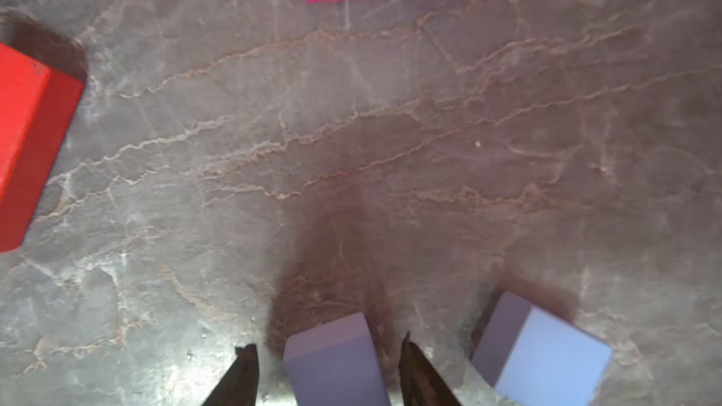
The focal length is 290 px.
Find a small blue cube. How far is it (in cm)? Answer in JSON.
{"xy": [339, 383], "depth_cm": 9.1}
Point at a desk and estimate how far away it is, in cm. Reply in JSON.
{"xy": [322, 129], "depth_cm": 10.2}
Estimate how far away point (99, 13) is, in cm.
9.8
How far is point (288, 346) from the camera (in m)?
0.098
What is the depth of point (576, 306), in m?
0.106
